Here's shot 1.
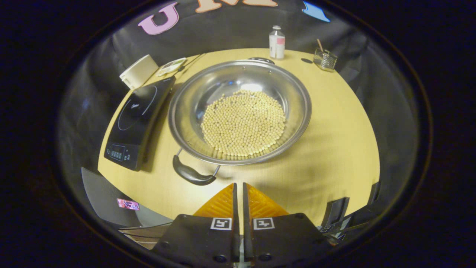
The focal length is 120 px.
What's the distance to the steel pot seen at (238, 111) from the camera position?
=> 0.261m
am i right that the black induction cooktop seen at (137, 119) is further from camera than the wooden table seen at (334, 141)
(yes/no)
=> yes
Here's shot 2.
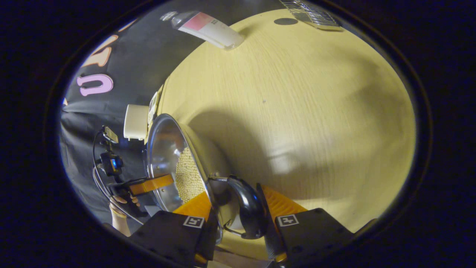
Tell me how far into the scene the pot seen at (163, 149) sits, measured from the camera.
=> 0.251m
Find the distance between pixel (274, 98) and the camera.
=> 0.141m
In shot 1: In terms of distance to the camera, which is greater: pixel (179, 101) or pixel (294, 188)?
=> pixel (179, 101)
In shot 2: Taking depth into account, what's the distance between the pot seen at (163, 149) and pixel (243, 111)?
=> 0.223m
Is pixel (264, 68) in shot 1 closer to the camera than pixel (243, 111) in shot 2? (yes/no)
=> no
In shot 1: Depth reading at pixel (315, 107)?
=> 0.253m
